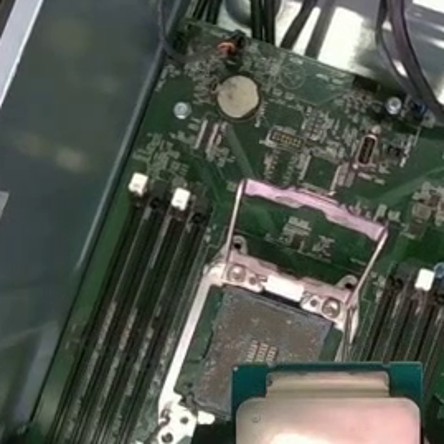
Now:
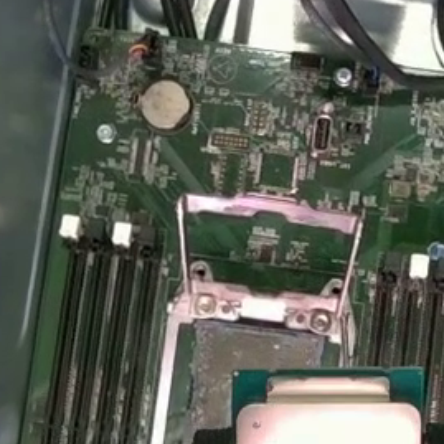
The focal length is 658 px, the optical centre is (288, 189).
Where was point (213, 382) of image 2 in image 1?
[229, 340]
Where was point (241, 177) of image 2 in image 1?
[289, 172]
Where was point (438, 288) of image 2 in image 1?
[436, 301]
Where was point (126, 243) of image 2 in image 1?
[182, 207]
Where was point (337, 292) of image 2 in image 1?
[350, 287]
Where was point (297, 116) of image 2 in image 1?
[348, 130]
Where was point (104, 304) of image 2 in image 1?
[150, 255]
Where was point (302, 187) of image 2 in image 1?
[339, 191]
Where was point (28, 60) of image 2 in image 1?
[137, 38]
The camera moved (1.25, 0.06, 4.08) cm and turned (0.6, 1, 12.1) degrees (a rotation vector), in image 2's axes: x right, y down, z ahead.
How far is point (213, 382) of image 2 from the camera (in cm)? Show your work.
In image 1: (229, 340)
Lens distortion: small
With the camera's turn undone = (229, 340) rotated by (-0.6, -1, -12.1) degrees = (251, 358)
Parallax in x = 251 - 213 = 38 px
Pixels from centre = 251 - 288 = -37 px
Depth = (focal length * move right - pixels from centre * move ahead) / parallax = (658 * 1.25 - (-37) * 4.08) / 38 = (822.5 - (-150.96)) / 38 = 973.46 / 38 = 25.6 cm
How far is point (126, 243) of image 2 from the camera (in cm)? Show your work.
In image 1: (182, 207)
Lens distortion: small
With the camera's turn undone = (182, 207) rotated by (-0.6, -1, -12.1) degrees = (177, 237)
Parallax in x = 177 - 126 = 51 px
Pixels from centre = 177 - 288 = -111 px
Depth = (focal length * move right - pixels from centre * move ahead) / parallax = (658 * 1.25 - (-111) * 4.08) / 51 = (822.5 - (-452.88)) / 51 = 1275.38 / 51 = 25.0 cm
